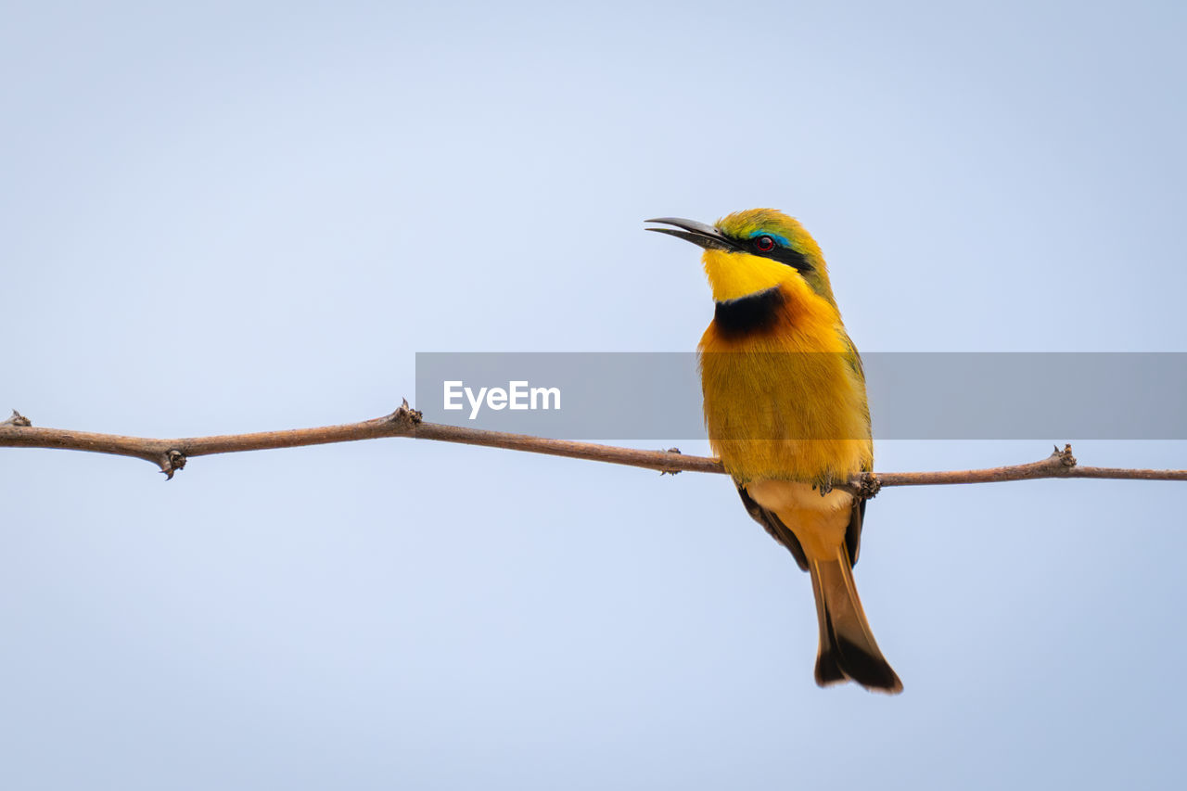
To fit around the bird seen at (792,415), the fingers should spread 4.6 centimeters.
The distance from the camera to the bird seen at (792,415) is 38.0 centimeters.
